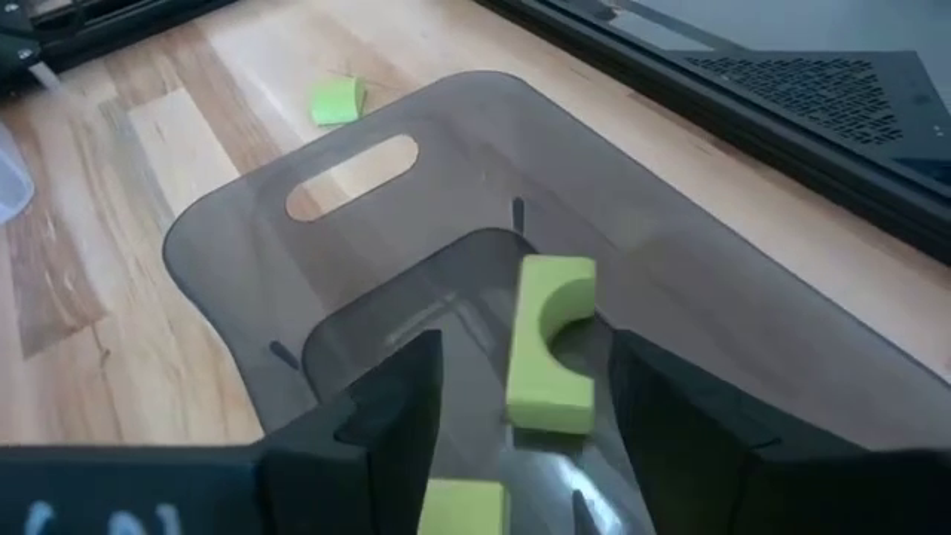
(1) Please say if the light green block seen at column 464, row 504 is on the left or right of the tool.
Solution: Left for the light green block seen at column 464, row 504.
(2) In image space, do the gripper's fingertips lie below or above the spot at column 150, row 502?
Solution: The gripper's fingertips appear above the spot at column 150, row 502 in the photo.
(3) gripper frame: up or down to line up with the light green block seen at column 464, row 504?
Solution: The gripper should go down.
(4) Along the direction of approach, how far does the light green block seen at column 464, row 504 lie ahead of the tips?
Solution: Something like 13 mm.
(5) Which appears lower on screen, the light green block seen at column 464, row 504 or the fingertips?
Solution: In the shot, the light green block seen at column 464, row 504 appears lower than the fingertips.
